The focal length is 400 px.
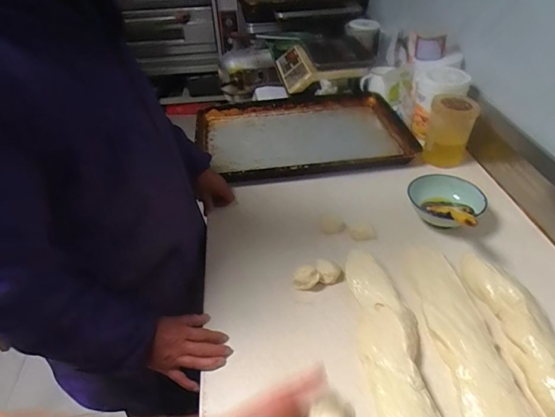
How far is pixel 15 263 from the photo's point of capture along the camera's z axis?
50.4cm

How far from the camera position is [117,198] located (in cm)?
66.8

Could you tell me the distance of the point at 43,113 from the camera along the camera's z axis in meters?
0.507

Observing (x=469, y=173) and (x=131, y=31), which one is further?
(x=131, y=31)

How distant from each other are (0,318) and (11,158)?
0.699 ft

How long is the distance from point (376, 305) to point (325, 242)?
21.5cm

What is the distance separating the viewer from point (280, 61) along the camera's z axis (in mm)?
1645

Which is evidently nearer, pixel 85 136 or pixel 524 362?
pixel 85 136

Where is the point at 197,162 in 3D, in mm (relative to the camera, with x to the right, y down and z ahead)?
(-180, -103, 906)

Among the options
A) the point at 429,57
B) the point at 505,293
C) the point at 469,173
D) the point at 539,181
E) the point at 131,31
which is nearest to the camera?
the point at 505,293

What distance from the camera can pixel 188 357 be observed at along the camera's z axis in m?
0.649

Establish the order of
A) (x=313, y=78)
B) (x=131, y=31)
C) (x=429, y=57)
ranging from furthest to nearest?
1. (x=131, y=31)
2. (x=313, y=78)
3. (x=429, y=57)

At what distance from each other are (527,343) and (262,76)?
165.8 centimetres

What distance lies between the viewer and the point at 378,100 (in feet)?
4.326

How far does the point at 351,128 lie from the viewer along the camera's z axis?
1304 mm

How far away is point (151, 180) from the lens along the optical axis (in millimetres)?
686

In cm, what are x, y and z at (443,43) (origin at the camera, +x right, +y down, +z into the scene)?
(47.2, -46.9, 114.1)

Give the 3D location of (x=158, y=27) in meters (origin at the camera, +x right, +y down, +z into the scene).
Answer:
(-0.700, -1.066, 2.361)

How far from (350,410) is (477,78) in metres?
1.013

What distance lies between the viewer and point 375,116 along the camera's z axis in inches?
50.53

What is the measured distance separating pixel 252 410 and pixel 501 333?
1.662ft

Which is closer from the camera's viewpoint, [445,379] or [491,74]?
[445,379]

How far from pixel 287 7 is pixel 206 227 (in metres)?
1.290
